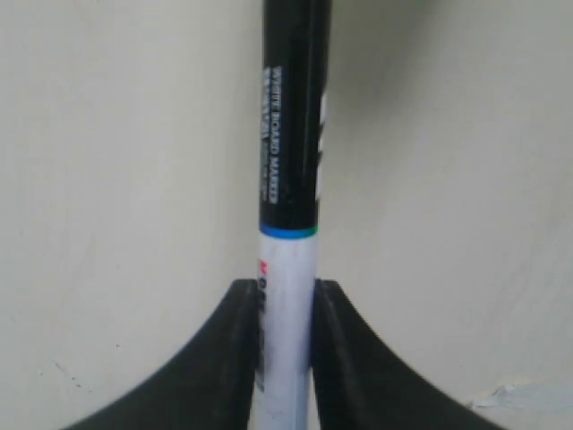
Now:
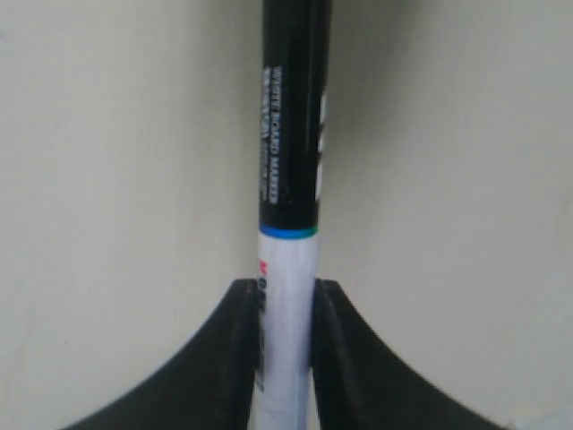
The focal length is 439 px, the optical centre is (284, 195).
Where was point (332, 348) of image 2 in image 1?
on the gripper
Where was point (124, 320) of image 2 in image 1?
[165, 246]
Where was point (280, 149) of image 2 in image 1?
moved
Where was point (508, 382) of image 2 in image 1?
[501, 345]
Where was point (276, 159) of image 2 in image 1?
moved
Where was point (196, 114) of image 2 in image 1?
[246, 68]
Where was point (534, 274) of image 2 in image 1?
[531, 243]
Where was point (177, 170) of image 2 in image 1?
[225, 116]
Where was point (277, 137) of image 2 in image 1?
moved
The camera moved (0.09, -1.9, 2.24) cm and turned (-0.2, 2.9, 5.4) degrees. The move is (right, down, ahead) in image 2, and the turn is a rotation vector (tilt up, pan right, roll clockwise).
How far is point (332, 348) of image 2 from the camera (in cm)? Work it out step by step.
Match in image 1: it moves with the camera, so can't triangulate
Estimated depth ≈ 8.5 cm
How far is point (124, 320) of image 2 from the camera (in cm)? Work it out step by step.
Match in image 1: (165, 246)
Lens distortion: small
With the camera's turn undone = (165, 246) rotated by (0.2, -2.9, -5.4) degrees = (146, 257)
Disparity in y = 257 − 320 = -63 px
Pixels from centre = 257 − 195 = 62 px
Depth = (focal length × move down − pixels from centre × move ahead) / disparity = (439 × (-1.9) − 62 × 2.24) / (-63) = (-834.1 − 138.88) / (-63) = -972.98 / (-63) = 15.4 cm
